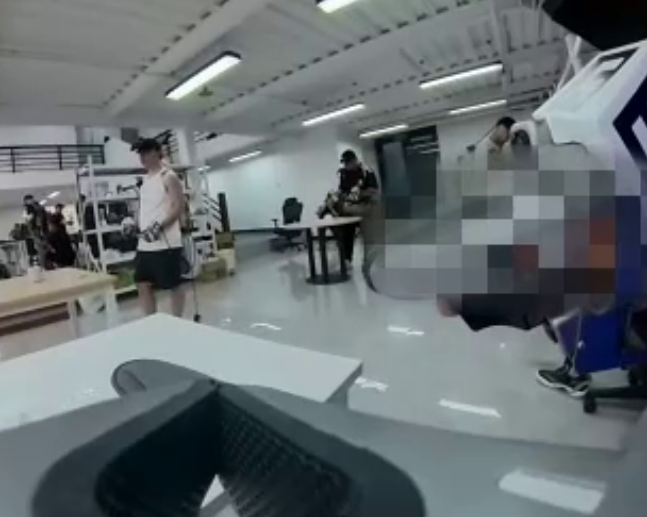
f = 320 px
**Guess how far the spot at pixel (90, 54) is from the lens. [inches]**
88.6

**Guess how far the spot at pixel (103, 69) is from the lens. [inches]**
103.2

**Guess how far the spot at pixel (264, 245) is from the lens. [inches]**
254.1

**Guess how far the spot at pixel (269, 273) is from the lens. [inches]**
190.0

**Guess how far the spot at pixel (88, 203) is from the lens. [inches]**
132.2

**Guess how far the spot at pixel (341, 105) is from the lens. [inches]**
215.0

